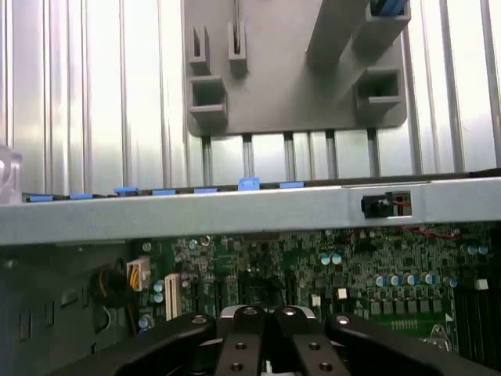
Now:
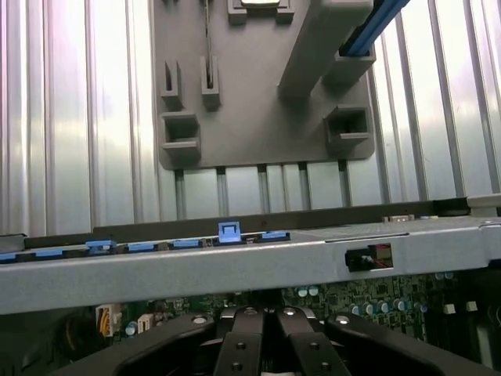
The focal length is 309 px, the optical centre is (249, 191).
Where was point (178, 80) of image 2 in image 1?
[206, 46]
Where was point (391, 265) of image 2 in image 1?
[410, 212]
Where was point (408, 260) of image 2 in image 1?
[428, 208]
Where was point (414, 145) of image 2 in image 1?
[451, 114]
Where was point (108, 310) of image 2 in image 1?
[137, 267]
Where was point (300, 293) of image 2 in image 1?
[323, 261]
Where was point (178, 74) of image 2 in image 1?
[206, 39]
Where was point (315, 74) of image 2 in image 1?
[345, 35]
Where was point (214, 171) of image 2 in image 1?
[240, 138]
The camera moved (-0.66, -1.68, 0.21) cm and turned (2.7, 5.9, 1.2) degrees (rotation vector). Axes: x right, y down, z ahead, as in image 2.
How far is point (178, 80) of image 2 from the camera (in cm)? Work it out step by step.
Same point in image 1: (206, 46)
Lens distortion: small
Corrected for the turn = (206, 46) rotated by (-2.7, -5.9, -1.2) degrees = (171, 62)
Shift in y = 62 − 80 = -18 px
Pixels from centre = 62 − 191 = -129 px
Depth = (focal length × move down − pixels from centre × move ahead) / shift = (309 × (-1.68) − (-129) × 0.21) / (-18) = (-519.12 − (-27.09)) / (-18) = -492.03 / (-18) = 27.3 cm
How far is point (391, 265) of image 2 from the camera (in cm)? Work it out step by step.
Same point in image 1: (410, 212)
Lens distortion: small
Corrected for the turn = (410, 212) rotated by (-2.7, -5.9, -1.2) degrees = (373, 222)
Shift in y = 222 − 265 = -43 px
Pixels from centre = 222 − 191 = 31 px
Depth = (focal length × move down − pixels from centre × move ahead) / shift = (309 × (-1.68) − 31 × 0.21) / (-43) = (-519.12 − 6.51) / (-43) = -525.63 / (-43) = 12.2 cm
